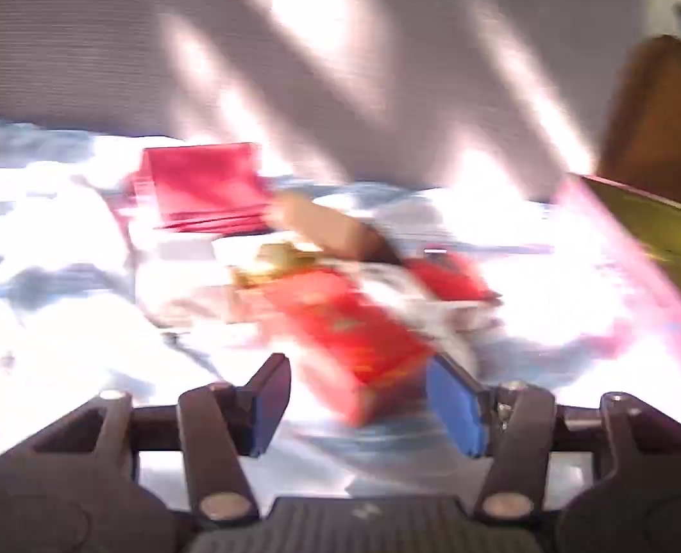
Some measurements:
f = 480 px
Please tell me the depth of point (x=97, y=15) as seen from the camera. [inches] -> It's 13 in away.
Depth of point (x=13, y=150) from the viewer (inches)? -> Its depth is about 14 in.
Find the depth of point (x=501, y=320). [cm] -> 30 cm or so.
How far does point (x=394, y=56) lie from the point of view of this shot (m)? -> Approximately 0.39 m.
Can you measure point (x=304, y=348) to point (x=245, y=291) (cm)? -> About 5 cm.
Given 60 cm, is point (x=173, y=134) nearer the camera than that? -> yep
